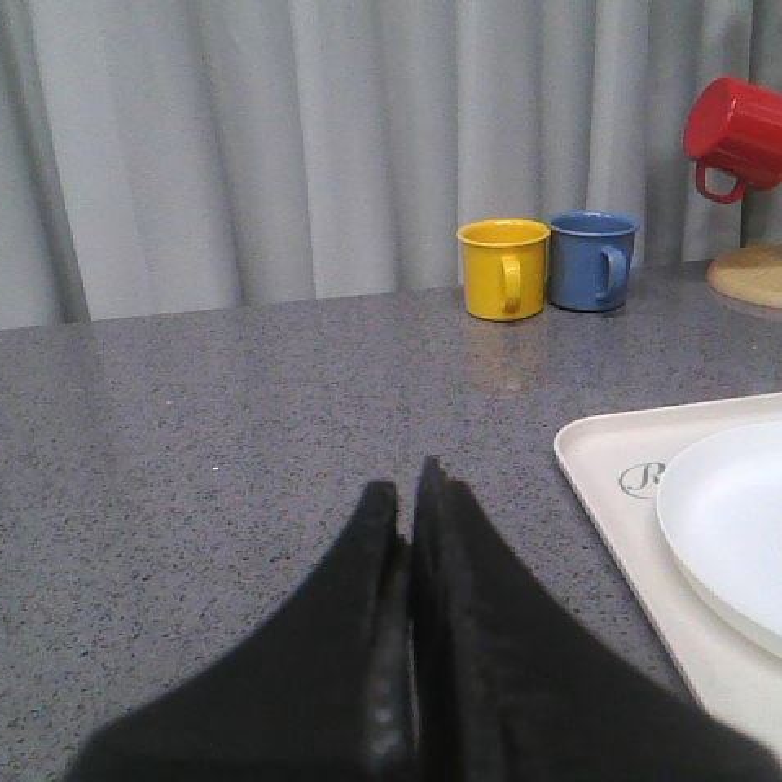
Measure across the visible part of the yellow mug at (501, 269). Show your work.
Physical size ≈ 6.5 cm
Edges: (465, 269), (544, 269)
Size in pixels = 544 - 465 = 79 px
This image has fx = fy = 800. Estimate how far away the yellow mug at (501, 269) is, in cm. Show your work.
Depth = focal length * physical size / size in pixels = 800 * 6.5 / 79 = 65.8 cm
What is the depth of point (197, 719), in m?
0.061
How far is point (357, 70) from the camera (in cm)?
66.6
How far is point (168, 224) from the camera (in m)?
0.684
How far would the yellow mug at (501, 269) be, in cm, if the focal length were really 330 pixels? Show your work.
Depth = focal length * physical size / size in pixels = 330 * 6.5 / 79 = 27.2 cm
